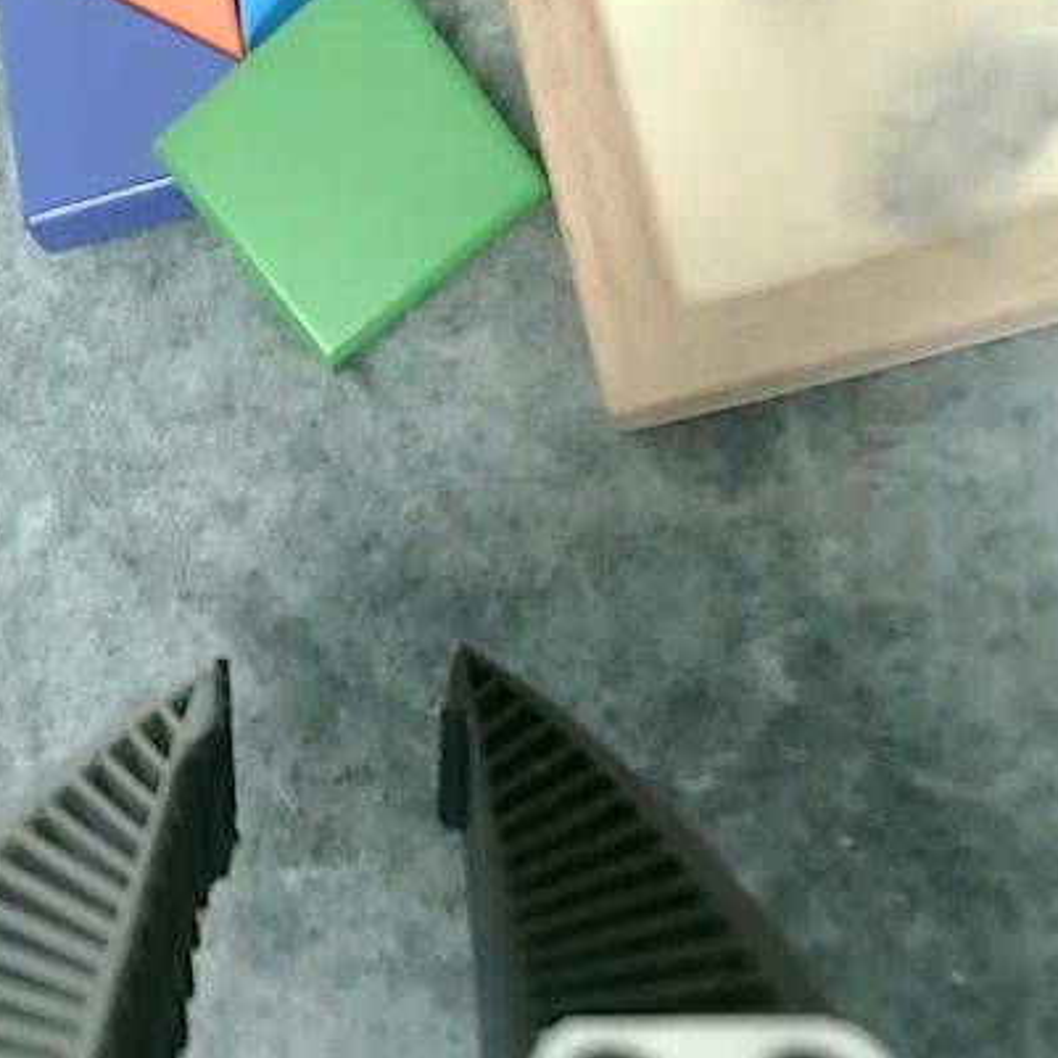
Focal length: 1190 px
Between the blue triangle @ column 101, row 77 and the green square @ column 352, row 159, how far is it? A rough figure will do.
42 mm
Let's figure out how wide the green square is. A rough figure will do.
34 mm
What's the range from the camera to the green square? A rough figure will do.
142 mm
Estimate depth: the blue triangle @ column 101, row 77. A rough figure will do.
160 mm
